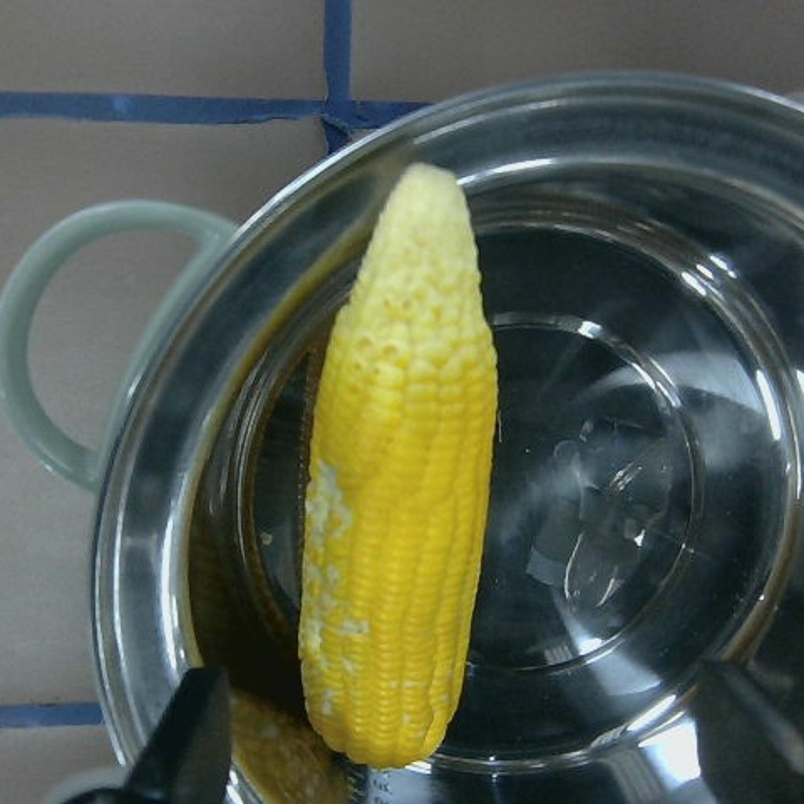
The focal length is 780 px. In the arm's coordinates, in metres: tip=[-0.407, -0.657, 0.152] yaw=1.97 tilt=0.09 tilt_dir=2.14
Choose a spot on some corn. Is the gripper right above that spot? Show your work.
Corn: at (404, 409)
Where the gripper would land: (433, 618)
Error right in the picture ~ -0.008 m
Error up in the picture ~ 0.055 m
Picture right, in the arm's axes = (cos(yaw), sin(yaw)) = (cos(1.97), sin(1.97)) = (-0.389, 0.921)
Picture up, in the arm's axes = (-sin(yaw), cos(yaw)) = (-0.921, -0.389)
Move = error right * picture right + error up * picture up = -0.008 * (-0.389, 0.921) + 0.055 * (-0.921, -0.389) = (-0.048, -0.029) m
New position = tip + move = (-0.407, -0.657) + (-0.048, -0.029) = (-0.455, -0.686) m
Distance to move = sqrt((-0.048)**2 + (-0.029)**2) = 0.056 m
Lined up (within 0.02 m)? 0.056 >= 0.02, so no
